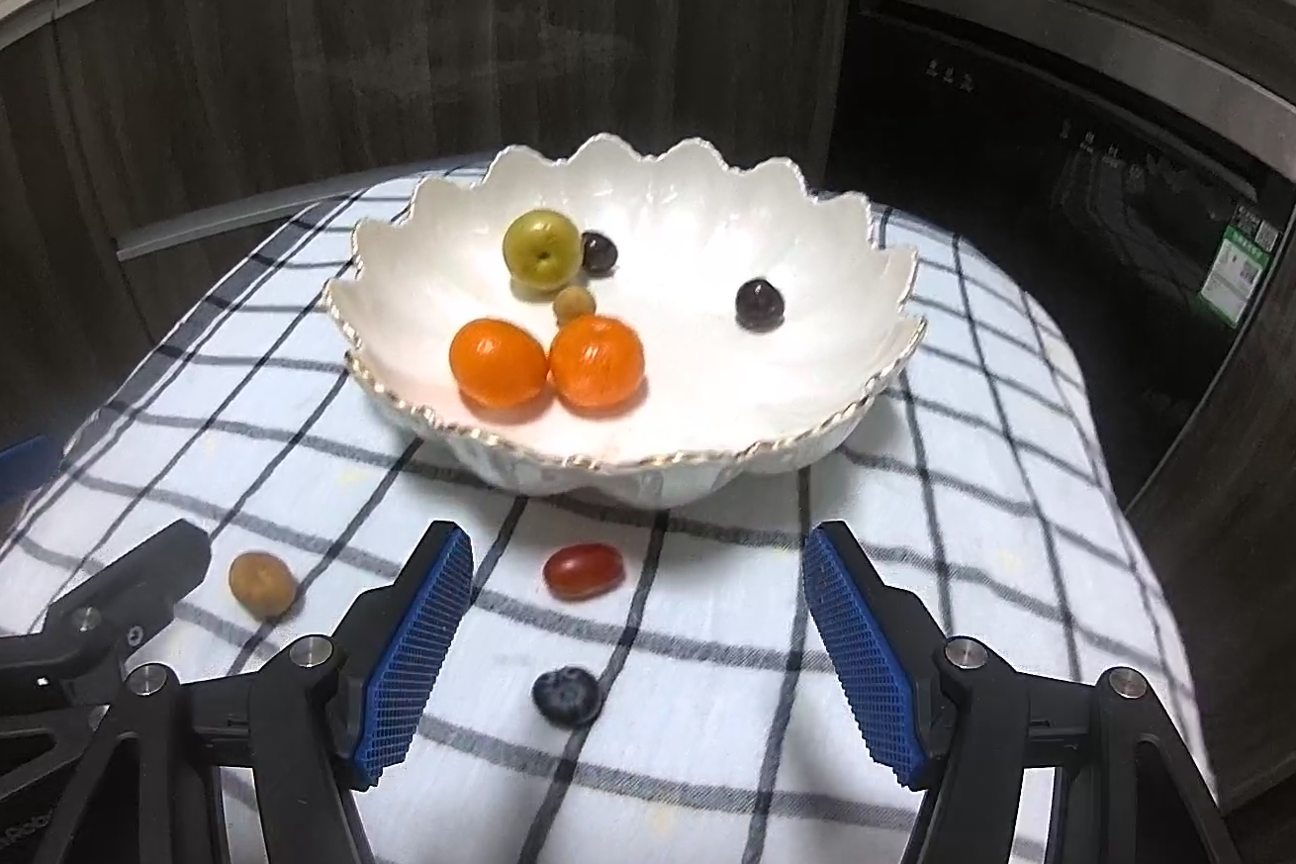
Query: Could you tell me the width of the green fruit near [542, 248]?
Result: 1.8 in
Query: Measure how far the white scalloped bowl near [735, 400] and the green fruit near [542, 248] are from each other.
Result: 5.4 in
